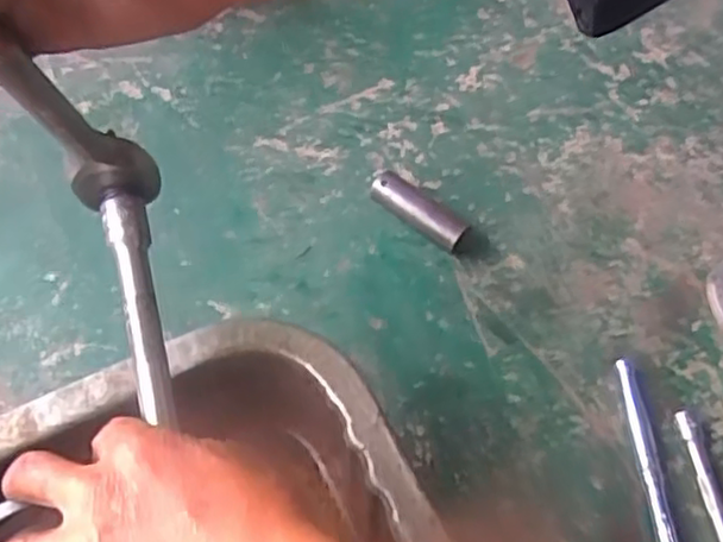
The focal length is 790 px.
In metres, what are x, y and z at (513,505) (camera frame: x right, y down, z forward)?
(0.096, 0.147, 0.504)

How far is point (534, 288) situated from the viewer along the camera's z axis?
581mm

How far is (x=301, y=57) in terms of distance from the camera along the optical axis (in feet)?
2.255

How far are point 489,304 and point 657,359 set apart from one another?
0.124 meters

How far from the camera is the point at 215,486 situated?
0.329 m

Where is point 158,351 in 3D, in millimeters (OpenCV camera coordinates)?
(-96, 38, 387)

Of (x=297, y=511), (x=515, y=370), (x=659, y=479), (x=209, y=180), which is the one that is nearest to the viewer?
(x=297, y=511)

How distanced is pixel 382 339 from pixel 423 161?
162 mm

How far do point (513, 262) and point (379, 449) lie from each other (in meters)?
0.229

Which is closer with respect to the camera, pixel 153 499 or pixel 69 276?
pixel 153 499

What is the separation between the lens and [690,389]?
0.538 m

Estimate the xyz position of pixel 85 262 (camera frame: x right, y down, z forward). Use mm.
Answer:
(-197, -8, 579)

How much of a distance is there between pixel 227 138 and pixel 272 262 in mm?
124

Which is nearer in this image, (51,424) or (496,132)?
(51,424)

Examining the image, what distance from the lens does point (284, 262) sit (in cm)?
59.3

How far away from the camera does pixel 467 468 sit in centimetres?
51.5

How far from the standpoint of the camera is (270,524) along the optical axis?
319 mm

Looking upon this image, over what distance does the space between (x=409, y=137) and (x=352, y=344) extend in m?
0.192

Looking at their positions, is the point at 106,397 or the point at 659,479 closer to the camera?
the point at 106,397

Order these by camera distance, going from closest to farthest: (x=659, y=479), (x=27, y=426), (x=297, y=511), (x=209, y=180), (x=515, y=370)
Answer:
(x=297, y=511)
(x=27, y=426)
(x=659, y=479)
(x=515, y=370)
(x=209, y=180)

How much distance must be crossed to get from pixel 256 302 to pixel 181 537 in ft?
0.885

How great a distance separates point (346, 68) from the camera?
0.687m

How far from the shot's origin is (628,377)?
535 millimetres
